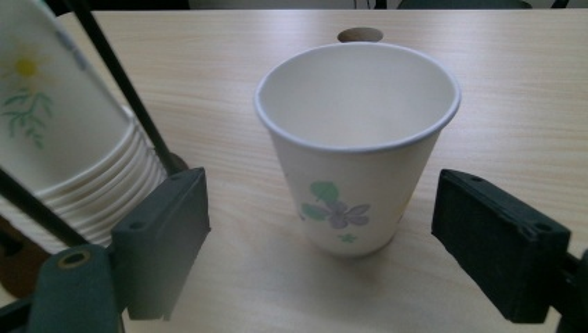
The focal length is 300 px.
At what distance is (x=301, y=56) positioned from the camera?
0.426 ft

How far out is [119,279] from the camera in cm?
6.5

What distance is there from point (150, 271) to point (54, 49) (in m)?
0.099

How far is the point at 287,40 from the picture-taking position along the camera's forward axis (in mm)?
342

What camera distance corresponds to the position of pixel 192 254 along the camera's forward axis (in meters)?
0.086

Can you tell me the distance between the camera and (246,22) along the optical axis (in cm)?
39.9

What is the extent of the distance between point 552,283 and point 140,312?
9.1cm

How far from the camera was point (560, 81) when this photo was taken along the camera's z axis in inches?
9.21

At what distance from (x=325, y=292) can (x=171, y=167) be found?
0.369 feet

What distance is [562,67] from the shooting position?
0.814 feet

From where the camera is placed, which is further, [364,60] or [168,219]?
[364,60]

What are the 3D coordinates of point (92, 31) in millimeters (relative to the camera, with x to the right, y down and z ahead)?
(-84, -56, 124)

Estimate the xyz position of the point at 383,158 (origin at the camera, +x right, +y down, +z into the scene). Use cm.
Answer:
(2.7, -0.2, 9.1)

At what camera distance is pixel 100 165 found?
13.1cm

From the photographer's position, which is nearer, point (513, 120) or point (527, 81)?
point (513, 120)

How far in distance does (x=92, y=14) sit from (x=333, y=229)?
0.441 ft

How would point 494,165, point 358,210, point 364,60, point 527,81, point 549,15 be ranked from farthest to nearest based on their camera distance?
point 549,15, point 527,81, point 494,165, point 364,60, point 358,210
